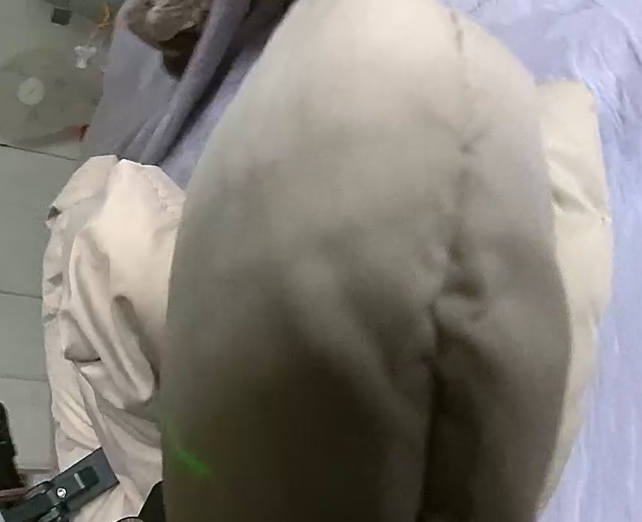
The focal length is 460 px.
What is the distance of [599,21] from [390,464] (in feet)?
0.698

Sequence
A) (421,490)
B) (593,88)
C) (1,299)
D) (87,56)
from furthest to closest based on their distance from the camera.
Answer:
1. (1,299)
2. (87,56)
3. (593,88)
4. (421,490)

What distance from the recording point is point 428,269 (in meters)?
0.055

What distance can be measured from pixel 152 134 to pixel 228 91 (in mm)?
187

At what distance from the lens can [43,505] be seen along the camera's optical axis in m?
0.136

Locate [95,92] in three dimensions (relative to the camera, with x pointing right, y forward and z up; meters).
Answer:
(-1.043, 1.890, 0.830)

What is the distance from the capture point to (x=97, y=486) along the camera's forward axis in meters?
0.155

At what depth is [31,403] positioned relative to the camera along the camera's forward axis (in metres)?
1.698

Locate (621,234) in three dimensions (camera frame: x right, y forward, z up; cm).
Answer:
(10.9, 14.3, 1.3)

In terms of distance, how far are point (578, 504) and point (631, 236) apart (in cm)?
9.8

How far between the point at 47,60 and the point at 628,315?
2267mm

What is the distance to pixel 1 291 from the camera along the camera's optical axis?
1.704m

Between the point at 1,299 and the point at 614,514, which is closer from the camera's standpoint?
the point at 614,514

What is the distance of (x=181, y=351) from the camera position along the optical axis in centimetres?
6.3

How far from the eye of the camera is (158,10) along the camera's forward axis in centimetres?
39.8

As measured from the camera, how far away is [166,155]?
0.618 meters

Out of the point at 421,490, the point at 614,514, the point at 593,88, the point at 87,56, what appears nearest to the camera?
the point at 421,490

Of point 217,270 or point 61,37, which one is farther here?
point 61,37

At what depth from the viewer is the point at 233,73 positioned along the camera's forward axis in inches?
19.56

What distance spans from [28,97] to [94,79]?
319 mm

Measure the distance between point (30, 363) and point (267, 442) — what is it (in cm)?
216.3

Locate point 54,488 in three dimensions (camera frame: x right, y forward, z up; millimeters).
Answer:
(-107, 144, -87)

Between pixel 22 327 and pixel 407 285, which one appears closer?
pixel 407 285
